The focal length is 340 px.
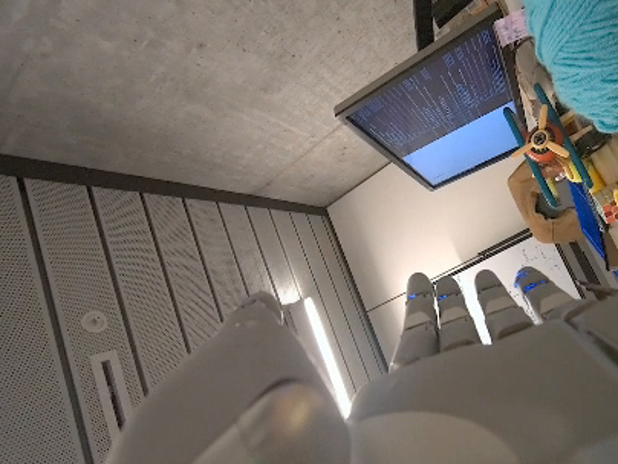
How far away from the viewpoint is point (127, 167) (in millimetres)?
1716

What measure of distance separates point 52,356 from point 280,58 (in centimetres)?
122.1

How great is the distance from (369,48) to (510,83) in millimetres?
921

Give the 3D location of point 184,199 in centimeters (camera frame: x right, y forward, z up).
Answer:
(-60.1, 191.4, 14.0)

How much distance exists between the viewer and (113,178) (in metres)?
1.704

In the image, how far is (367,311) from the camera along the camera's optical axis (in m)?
2.561

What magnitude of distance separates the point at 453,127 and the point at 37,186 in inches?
58.05

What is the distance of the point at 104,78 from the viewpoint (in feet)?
4.287

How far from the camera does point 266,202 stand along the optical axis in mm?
2363

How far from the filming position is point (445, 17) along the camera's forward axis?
0.674 metres

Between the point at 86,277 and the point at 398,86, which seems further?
the point at 86,277

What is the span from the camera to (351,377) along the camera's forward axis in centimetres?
214.3

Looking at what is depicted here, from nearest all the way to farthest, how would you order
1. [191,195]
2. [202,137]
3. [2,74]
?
[2,74] → [202,137] → [191,195]

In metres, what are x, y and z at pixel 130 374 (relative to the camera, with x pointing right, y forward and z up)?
(-0.621, 1.358, -0.479)

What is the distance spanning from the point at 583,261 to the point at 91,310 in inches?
88.57

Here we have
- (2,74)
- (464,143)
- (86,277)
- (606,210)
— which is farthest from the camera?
(86,277)

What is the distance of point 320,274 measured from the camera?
2.413 m

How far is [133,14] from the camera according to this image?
1.153 m

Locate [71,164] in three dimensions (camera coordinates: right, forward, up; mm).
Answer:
(-905, 1598, 233)

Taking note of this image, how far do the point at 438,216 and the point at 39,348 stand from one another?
2069 millimetres

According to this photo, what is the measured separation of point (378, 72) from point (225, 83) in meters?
0.693

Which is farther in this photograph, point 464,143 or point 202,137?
point 202,137
